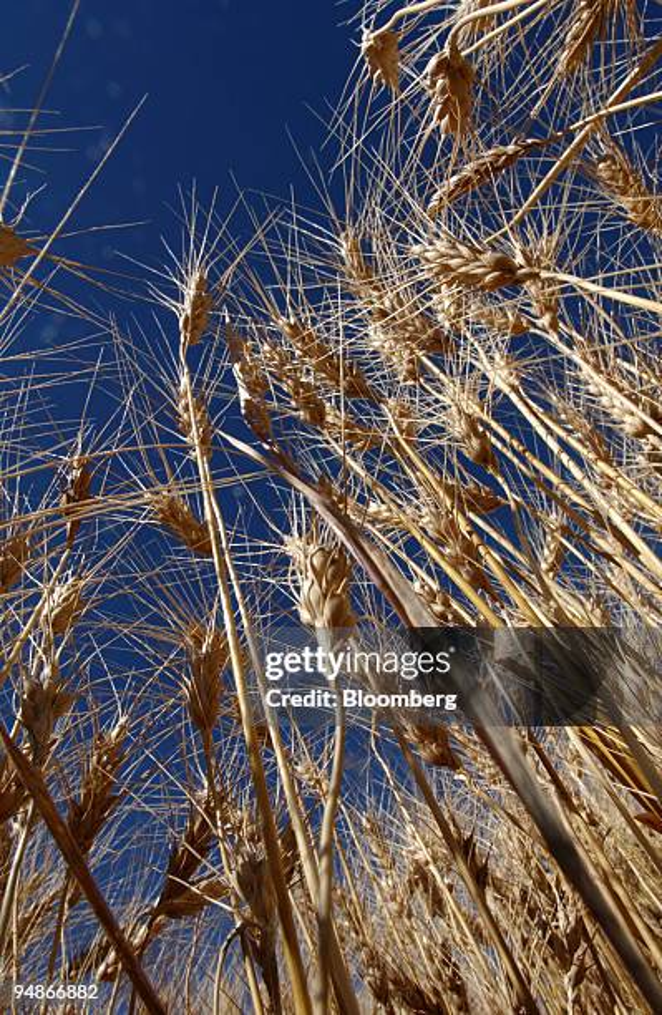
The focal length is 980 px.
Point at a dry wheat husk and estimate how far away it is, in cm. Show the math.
Location: (450, 92)
Endpoints: (447, 50), (458, 136)
Span in the image = √((458 − 447)² + (136 − 50)²) = 87 px
Physical span ≈ 5.0 cm
Distance = focal length × physical span / span in the image = 980 × 5.0 / 87 = 56.3 cm
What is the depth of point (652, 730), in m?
0.528
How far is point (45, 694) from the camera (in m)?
0.493
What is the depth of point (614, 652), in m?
0.533
